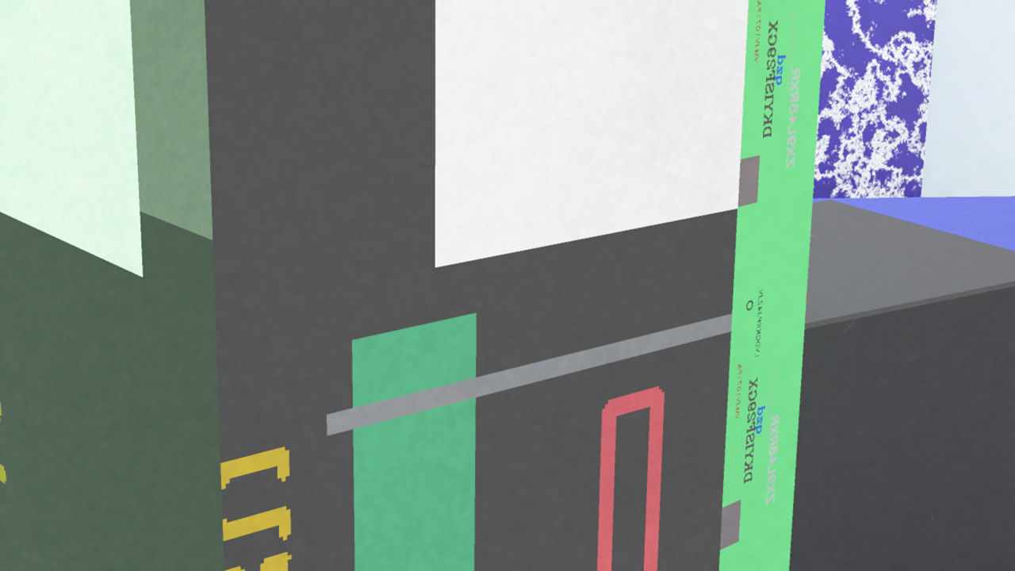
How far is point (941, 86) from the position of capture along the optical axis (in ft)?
14.87

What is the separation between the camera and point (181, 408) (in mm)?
131

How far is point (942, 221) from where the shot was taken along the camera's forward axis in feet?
2.34

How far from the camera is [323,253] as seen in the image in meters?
0.13

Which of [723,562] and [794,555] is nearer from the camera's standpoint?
[723,562]

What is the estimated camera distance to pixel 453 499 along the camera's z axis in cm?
14.4

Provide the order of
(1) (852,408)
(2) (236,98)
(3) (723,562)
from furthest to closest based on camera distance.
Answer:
1. (1) (852,408)
2. (3) (723,562)
3. (2) (236,98)

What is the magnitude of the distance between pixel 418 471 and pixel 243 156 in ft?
0.11

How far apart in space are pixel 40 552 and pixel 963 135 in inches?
177.27

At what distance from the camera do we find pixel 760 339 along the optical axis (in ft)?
0.89

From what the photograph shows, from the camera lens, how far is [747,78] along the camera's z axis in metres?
0.25

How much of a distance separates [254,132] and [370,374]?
2.3 centimetres

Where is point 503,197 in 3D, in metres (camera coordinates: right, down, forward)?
(0.000, -0.007, 0.140)

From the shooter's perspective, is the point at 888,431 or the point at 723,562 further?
the point at 888,431

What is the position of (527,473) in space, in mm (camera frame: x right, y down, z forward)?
(2, 16, 148)

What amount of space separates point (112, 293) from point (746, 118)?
0.14 m

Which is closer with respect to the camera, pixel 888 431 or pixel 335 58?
pixel 335 58

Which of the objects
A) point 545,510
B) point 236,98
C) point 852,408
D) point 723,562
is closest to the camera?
point 236,98

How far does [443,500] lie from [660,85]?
0.04 m

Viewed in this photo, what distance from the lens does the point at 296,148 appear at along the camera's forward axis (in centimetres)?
12.6

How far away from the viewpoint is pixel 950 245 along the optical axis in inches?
15.33

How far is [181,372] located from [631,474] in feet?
0.15

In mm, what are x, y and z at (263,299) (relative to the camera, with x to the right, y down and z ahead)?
(-18, 1, 127)
